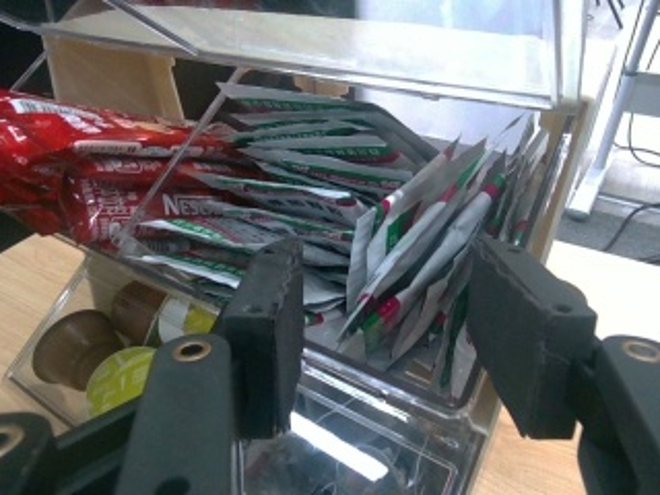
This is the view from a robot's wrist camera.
Distance from camera to point (310, 238) minus distance to point (366, 372): what is it (centimetres)?

Point (310, 238) is farther by 3.8 centimeters.

Distance from point (277, 199) to point (310, 238) (centimetres)?

Close to 2.4 centimeters.

Which is the more distant of point (415, 444) and point (401, 155)?

Farther: point (415, 444)

So how far away from us is point (339, 188) in this picture (centimetres)?

Its depth is about 16.8 centimeters.

For this image, determine the depth of point (277, 199). (in centimetres)

16.9 centimeters or so.

Point (473, 460): more than 8 centimeters from the lens or not?

Yes

